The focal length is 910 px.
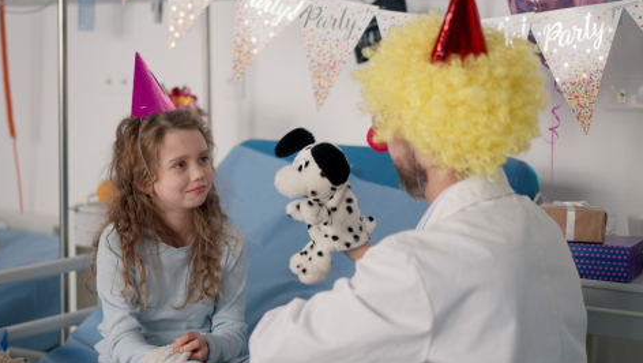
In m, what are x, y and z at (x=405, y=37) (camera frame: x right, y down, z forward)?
(0.12, -0.21, 1.31)

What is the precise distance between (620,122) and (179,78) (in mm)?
1502

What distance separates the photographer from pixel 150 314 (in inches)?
73.6

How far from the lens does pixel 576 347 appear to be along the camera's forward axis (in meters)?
1.26

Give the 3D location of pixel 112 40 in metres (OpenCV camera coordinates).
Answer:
(-0.76, -0.52, 3.31)

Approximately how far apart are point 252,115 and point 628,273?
144 centimetres

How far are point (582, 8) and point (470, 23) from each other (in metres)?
0.89

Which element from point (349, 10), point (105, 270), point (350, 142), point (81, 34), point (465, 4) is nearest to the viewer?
point (465, 4)

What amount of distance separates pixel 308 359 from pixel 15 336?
49.5 inches

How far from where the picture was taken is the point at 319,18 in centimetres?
224

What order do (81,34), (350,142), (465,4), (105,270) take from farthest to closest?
(81,34)
(350,142)
(105,270)
(465,4)

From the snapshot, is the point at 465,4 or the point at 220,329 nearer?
the point at 465,4

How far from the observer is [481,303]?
1135 mm

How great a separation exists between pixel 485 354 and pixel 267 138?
192cm

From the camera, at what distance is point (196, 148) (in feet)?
6.21

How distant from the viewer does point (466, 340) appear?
1.14 meters

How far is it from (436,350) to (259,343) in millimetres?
232

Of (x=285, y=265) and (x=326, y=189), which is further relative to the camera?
(x=285, y=265)

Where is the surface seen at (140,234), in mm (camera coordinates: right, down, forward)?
(-377, 109, 1889)

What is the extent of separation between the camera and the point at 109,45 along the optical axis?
10.9ft

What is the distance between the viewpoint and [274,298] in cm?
223

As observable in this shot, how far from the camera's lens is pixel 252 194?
8.32 feet

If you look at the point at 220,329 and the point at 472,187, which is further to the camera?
the point at 220,329
